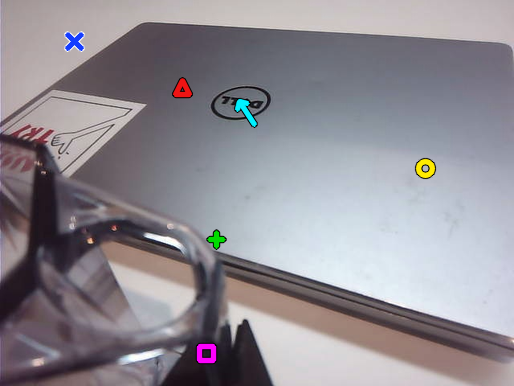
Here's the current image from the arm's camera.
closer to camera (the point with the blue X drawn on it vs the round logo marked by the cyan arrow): round logo marked by the cyan arrow
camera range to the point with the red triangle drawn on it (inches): 10.5
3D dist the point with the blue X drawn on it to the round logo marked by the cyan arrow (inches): 10.8
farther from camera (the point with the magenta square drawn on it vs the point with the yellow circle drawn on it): point with the yellow circle drawn on it
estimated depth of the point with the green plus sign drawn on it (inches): 6.5
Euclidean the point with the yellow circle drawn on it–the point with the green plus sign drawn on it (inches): 4.3
